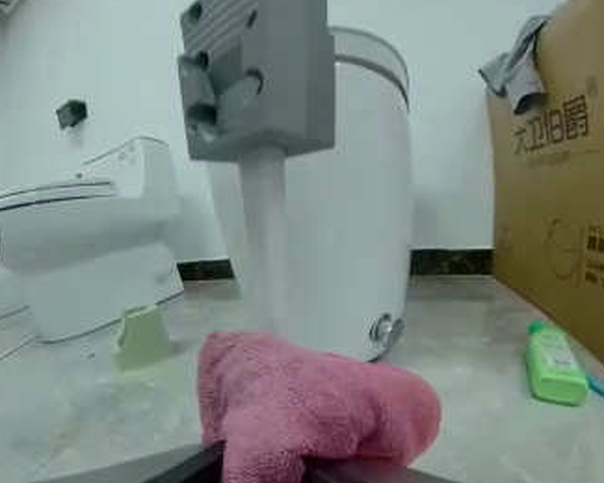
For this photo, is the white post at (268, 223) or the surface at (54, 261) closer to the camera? The white post at (268, 223), it seems.
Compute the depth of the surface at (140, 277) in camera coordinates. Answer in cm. I'd say 90.9 cm.
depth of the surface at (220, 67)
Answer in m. It's roughly 0.126 m from the lens.
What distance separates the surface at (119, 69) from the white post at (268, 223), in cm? Best guess: 169.4 cm.
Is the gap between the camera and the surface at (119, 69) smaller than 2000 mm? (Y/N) Y
